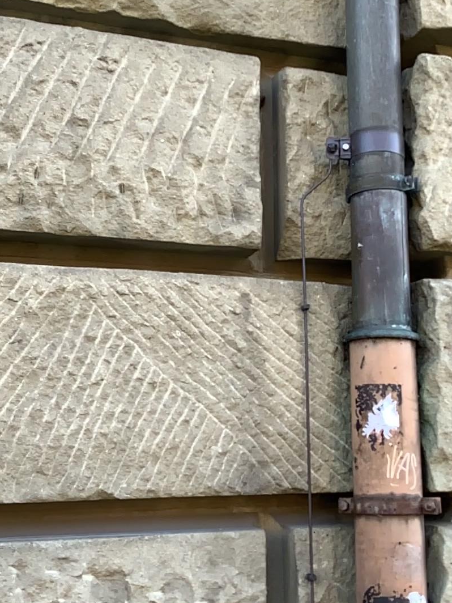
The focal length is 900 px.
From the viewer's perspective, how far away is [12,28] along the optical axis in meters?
1.82

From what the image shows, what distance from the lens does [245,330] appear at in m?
1.84

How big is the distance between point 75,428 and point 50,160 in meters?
0.52

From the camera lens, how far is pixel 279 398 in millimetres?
1850

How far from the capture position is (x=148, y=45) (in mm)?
1911

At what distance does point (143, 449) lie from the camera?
1749mm

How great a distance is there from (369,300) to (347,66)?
525 mm

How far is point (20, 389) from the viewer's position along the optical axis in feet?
5.56

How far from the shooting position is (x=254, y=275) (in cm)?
196

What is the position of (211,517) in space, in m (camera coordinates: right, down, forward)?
(-0.03, 0.43, 1.80)

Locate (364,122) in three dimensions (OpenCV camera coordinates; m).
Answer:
(0.30, -0.39, 1.94)

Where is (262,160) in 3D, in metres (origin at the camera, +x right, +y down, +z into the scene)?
(0.08, -0.31, 1.95)

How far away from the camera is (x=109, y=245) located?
75.5 inches

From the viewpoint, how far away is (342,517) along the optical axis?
1.86m
